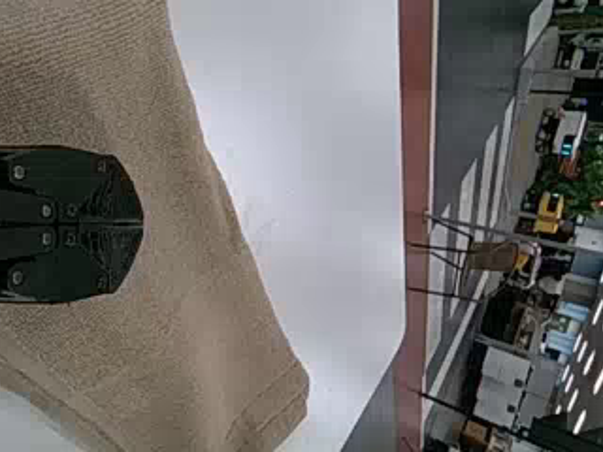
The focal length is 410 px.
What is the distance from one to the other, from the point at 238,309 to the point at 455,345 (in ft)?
22.16

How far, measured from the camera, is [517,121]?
6181 millimetres

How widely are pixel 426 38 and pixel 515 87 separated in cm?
352.6

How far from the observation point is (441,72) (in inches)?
125.49

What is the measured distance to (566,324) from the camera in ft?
27.23

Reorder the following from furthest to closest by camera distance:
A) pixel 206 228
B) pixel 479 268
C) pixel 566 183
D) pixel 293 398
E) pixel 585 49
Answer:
1. pixel 566 183
2. pixel 585 49
3. pixel 479 268
4. pixel 293 398
5. pixel 206 228

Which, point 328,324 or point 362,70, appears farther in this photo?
point 328,324

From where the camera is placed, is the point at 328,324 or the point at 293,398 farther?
the point at 328,324

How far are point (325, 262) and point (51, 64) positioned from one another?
0.34 meters

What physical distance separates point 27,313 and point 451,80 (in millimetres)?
3714

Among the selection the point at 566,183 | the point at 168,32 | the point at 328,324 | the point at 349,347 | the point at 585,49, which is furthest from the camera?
the point at 566,183

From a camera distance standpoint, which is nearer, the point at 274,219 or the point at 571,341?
the point at 274,219

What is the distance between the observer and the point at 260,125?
0.33 m

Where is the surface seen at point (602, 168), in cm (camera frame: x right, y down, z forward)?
(601.6, -115.6, 845.6)

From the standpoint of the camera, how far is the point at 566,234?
864.9cm

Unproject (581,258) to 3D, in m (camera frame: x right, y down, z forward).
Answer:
(5.559, 0.658, 8.384)

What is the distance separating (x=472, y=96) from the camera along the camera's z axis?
4033mm

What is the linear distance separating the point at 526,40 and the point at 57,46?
677.1cm

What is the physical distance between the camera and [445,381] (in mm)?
6412

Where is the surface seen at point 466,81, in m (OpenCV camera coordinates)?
(1.495, -1.315, 3.780)

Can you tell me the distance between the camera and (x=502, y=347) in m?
8.08

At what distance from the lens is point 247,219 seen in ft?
1.11

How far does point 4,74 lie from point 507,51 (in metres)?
5.65
